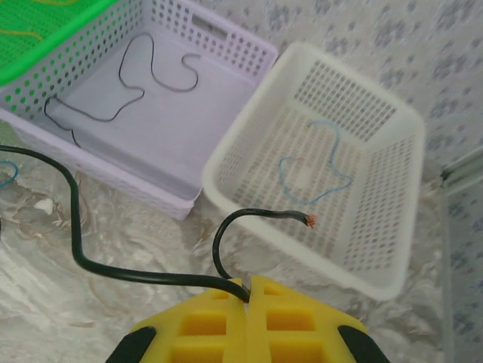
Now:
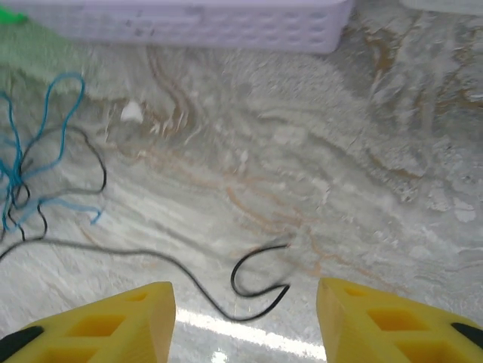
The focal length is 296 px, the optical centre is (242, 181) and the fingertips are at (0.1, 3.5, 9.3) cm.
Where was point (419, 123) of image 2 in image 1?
[211, 272]
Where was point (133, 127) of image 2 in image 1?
[40, 215]
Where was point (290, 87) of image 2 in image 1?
[153, 229]
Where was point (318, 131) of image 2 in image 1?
[160, 259]
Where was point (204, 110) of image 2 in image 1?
[96, 223]
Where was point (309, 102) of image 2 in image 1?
[161, 241]
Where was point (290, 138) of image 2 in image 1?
[142, 258]
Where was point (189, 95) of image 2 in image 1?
[91, 211]
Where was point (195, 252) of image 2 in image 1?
[44, 317]
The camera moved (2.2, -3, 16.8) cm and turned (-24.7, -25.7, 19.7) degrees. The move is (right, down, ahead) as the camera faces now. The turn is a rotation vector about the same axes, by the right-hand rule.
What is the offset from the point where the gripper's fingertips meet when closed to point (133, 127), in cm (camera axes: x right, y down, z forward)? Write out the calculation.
Match in image 1: (40, 215)
Lens distortion: small
Without the rotation = (40, 215) rotated by (24.7, 25.7, -19.7) degrees = (194, 126)
Shift in x = 194 - 133 = 61 px
Pixels from centre = 194 - 242 = -48 px
Depth = (focal length * move right - pixels from centre * move ahead) / shift = (296 * 2.2 - (-48) * 16.8) / 61 = (651.2 - (-806.4)) / 61 = 1457.6 / 61 = 23.9 cm
Right of the camera = (x - centre x) * depth / focal length = (133 - 242) * 23.9 / 296 = -8.8 cm
Down from the camera = (y - centre y) * depth / focal length = (127 - 181) * 23.9 / 296 = -4.4 cm
From the fingertips = (right, down, depth) - fingertips = (-8.8, -4.4, 23.9) - (0.1, 3.5, 9.3) = (-8.9, -7.9, 14.6) cm
Would the fingertips close on that exact spot? no
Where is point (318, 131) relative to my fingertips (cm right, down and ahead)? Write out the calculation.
Match in image 1: (160, 259)
Lens distortion: small, but there's too little parallax to triangulate reliably
Depth by eye ~ 21.3 cm
Right of the camera = (x - centre x) * depth / focal length = (318 - 242) * 21.3 / 296 = 5.5 cm
Down from the camera = (y - centre y) * depth / focal length = (131 - 181) * 21.3 / 296 = -3.6 cm
From the fingertips = (right, down, depth) - fingertips = (5.5, -3.6, 21.3) - (0.1, 3.5, 9.3) = (5.4, -7.1, 12.0) cm
Would the fingertips close on that exact spot? no
